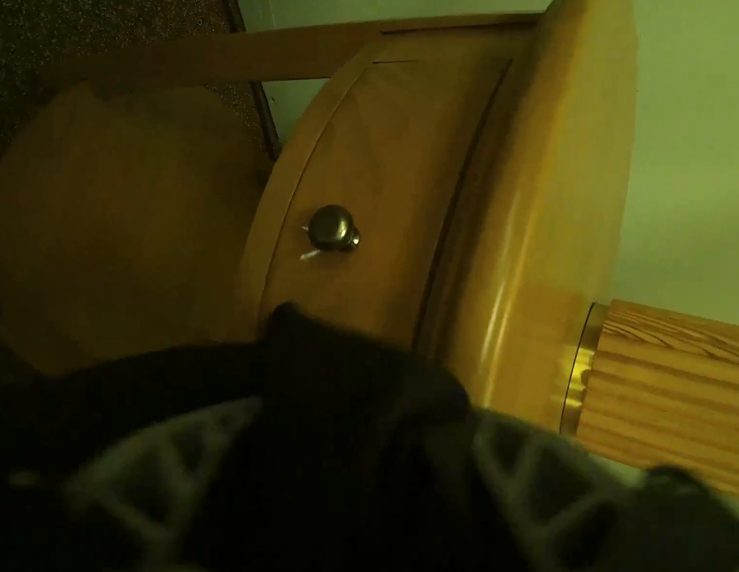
1. Distance of the surface at x=93, y=293 relative to the surface at x=317, y=205?
The 3D distance between the surface at x=317, y=205 and the surface at x=93, y=293 comes to 18.1 inches.
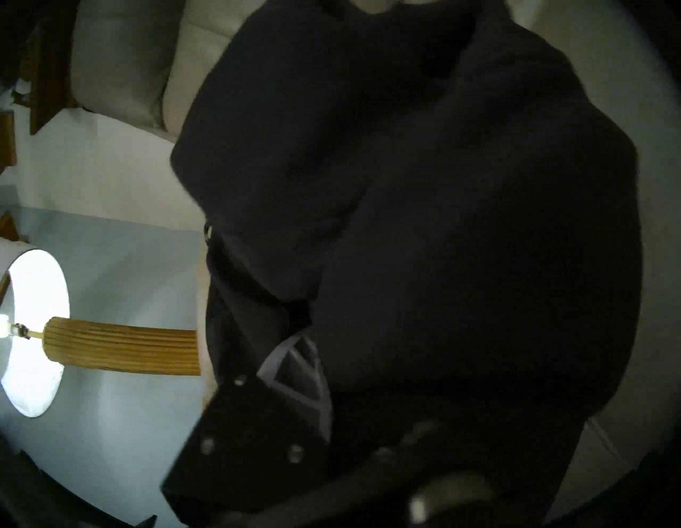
2. Distance of the surface at x=148, y=303 relative to the surface at x=125, y=438?
The 3D distance between the surface at x=125, y=438 and the surface at x=148, y=303 comes to 21.6 inches.
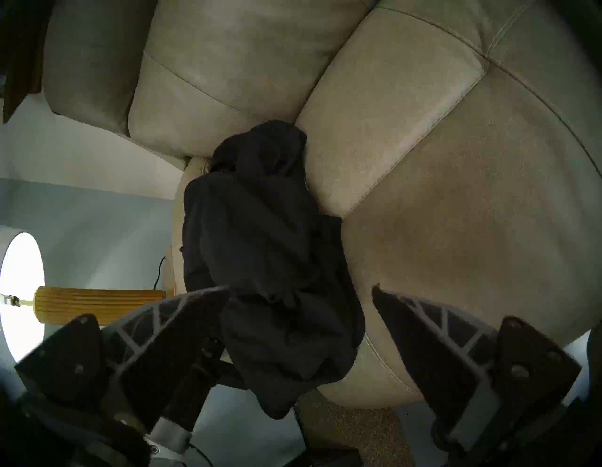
3. Distance of the surface at x=474, y=327 relative to the surface at x=208, y=66?
The 3D distance between the surface at x=208, y=66 and the surface at x=474, y=327 comes to 20.2 inches.
